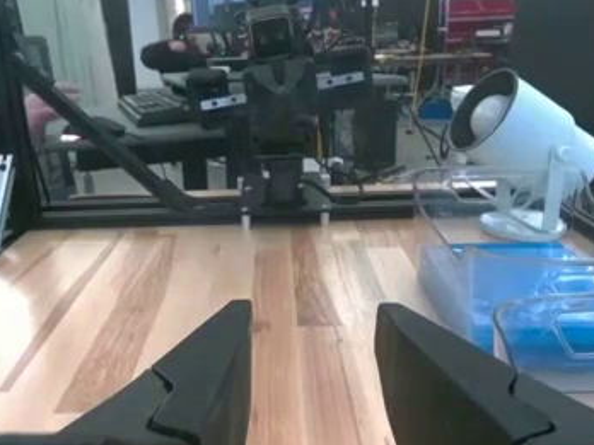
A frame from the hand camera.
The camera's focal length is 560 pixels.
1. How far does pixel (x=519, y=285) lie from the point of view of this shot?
In camera coordinates, pixel (x=519, y=285) has a depth of 41 cm.
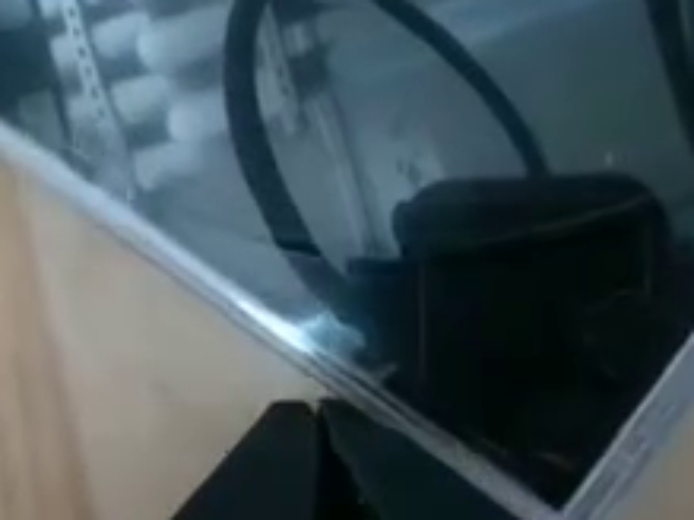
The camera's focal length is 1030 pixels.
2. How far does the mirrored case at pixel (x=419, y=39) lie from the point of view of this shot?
In camera coordinates, the mirrored case at pixel (x=419, y=39) has a depth of 11 cm.
